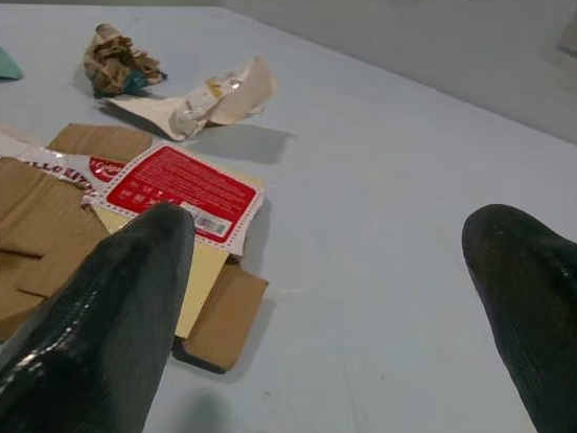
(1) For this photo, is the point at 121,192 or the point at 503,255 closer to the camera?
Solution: point at 503,255
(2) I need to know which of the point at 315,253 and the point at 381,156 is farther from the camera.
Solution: point at 381,156
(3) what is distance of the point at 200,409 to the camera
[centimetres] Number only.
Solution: 18.7
